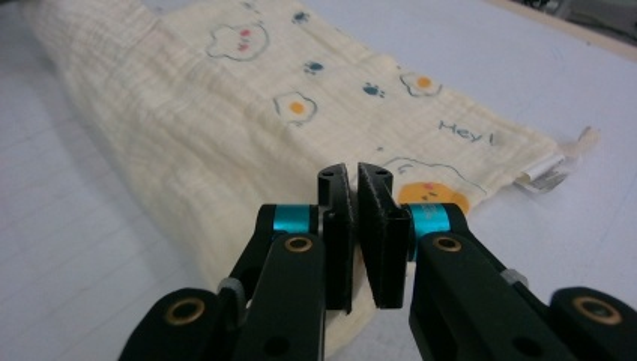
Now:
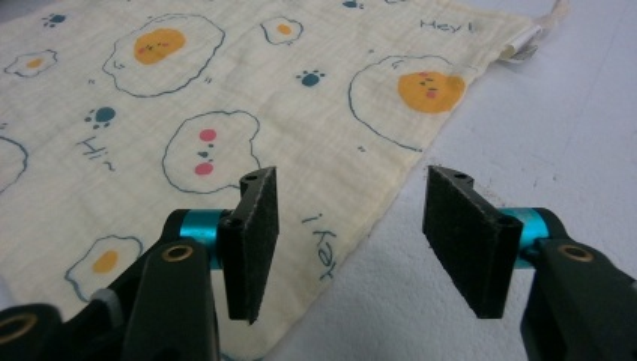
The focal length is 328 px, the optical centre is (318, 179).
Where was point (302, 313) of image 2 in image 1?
out of view
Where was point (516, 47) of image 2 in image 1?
[532, 176]
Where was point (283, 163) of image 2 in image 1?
hidden
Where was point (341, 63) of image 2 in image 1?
[346, 159]
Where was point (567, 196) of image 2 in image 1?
out of view
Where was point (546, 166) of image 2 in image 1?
hidden
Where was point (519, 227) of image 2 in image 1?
on the gripper
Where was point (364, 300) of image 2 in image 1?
out of view
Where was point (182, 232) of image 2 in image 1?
on the gripper
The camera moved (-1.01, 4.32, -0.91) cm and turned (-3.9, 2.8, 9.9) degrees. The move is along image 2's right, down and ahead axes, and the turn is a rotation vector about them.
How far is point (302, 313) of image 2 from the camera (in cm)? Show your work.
In image 1: out of view, so can't triangulate
Estimated depth ≈ 11.7 cm
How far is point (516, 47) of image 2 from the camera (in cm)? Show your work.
In image 1: (532, 176)
Lens distortion: small
Without the rotation = (532, 176) rotated by (3.9, -2.8, -9.9) degrees = (506, 120)
Disparity in y = 120 - 47 = 73 px
Pixels from centre = 120 - 179 = -59 px
Depth = (focal length * move down - pixels from centre * move ahead) / disparity = (328 * 4.32 - (-59) * (-0.91)) / 73 = (1416.96 - 53.69) / 73 = 1363.27 / 73 = 18.7 cm
